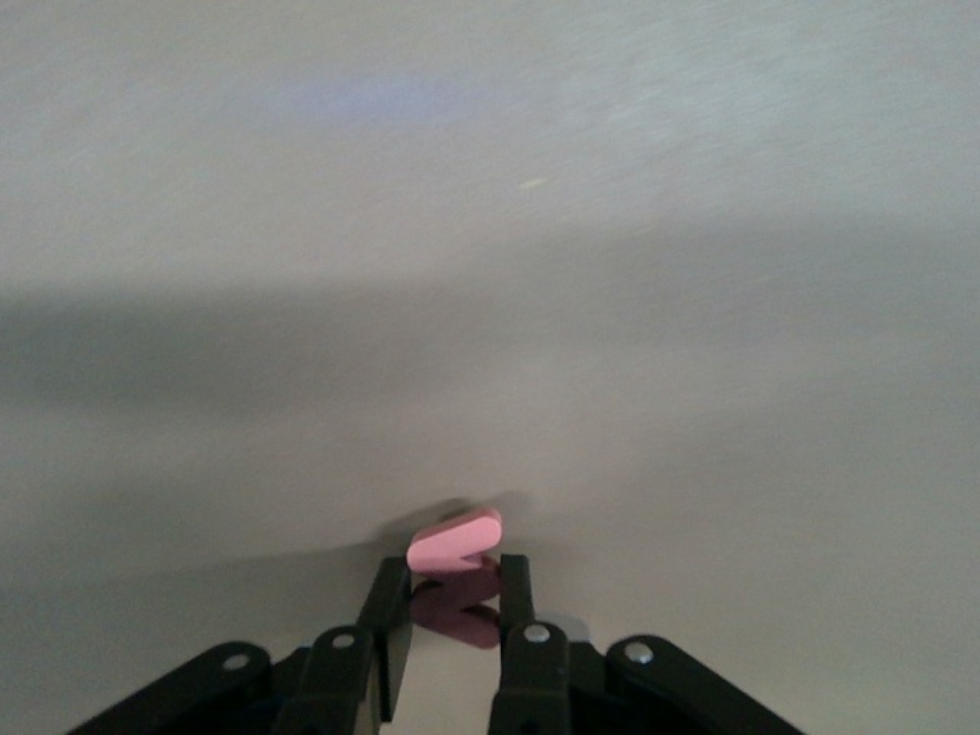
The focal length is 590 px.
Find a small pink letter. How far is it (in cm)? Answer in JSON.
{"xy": [455, 541], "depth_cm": 15.1}
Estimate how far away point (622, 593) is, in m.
0.18
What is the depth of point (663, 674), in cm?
10.2
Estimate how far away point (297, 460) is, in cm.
16.2
